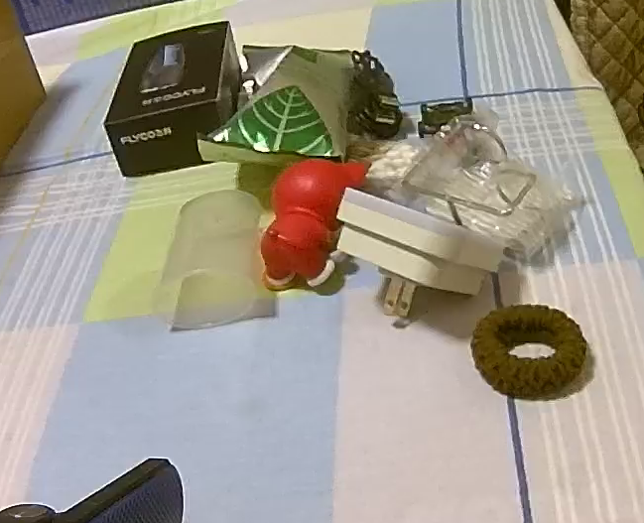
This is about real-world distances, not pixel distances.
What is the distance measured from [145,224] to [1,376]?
0.131 metres

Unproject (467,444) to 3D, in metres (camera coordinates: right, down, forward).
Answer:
(0.058, 0.074, 0.288)

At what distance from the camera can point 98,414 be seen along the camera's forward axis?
34.3cm

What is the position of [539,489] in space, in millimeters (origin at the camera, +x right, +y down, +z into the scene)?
(81, 87, 264)

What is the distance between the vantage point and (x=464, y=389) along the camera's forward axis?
310mm

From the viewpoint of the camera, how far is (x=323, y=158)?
0.406 meters

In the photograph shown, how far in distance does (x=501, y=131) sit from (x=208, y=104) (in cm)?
18.5

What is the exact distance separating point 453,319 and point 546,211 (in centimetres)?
7.1

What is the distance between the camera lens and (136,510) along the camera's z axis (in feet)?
0.356

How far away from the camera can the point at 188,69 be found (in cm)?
50.0

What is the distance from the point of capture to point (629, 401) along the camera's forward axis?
0.932 feet

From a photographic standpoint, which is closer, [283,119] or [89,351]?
[89,351]

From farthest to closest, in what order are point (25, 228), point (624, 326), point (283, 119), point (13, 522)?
point (25, 228) > point (283, 119) > point (624, 326) > point (13, 522)

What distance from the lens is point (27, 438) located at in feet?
1.112

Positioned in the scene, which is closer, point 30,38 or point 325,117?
point 325,117

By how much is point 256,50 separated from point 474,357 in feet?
1.048

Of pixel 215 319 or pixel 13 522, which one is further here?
pixel 215 319

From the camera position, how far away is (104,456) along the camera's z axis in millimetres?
322

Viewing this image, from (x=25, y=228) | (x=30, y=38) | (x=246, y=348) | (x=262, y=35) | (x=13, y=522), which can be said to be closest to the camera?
(x=13, y=522)

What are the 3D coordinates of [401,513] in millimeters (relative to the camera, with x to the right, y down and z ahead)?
(29, 96, 271)

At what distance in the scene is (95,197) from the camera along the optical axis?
489 millimetres

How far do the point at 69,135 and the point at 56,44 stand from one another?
21.1 centimetres

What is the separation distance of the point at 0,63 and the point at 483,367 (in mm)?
458
